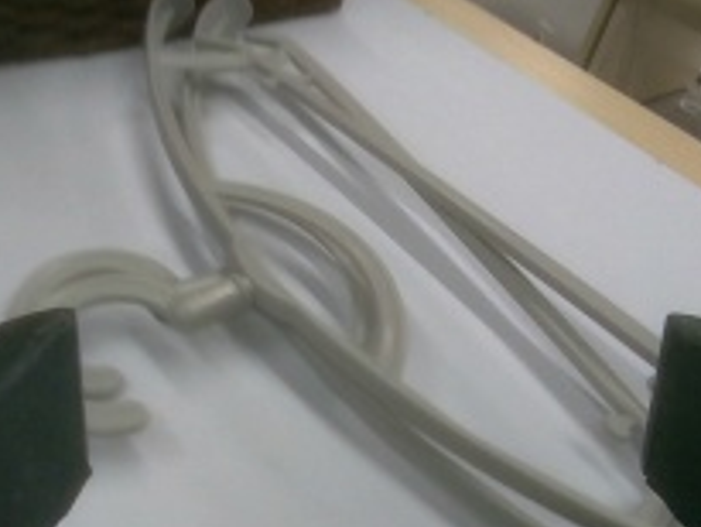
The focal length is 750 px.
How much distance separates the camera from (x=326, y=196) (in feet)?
1.146

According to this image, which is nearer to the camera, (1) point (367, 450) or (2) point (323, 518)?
(2) point (323, 518)

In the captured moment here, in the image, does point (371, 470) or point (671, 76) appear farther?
point (671, 76)

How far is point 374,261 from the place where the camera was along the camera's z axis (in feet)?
0.989

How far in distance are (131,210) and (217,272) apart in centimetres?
6.2

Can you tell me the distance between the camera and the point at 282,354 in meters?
0.271

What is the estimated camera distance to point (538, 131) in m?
0.437

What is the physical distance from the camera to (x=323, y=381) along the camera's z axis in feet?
0.864

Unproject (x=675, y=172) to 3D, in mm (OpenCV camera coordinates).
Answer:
(193, -54, 462)

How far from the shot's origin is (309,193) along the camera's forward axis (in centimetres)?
34.8

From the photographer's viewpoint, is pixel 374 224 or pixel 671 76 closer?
pixel 374 224

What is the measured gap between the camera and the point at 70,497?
0.295 feet

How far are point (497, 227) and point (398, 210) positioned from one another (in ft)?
0.166

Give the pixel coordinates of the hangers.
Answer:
(343,278)

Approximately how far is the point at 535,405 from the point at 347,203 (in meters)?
0.127

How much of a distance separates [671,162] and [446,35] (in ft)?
0.543

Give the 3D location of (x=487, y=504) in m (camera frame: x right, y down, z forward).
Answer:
(0.043, 0.076, 0.234)

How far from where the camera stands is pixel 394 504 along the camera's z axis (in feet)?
0.766
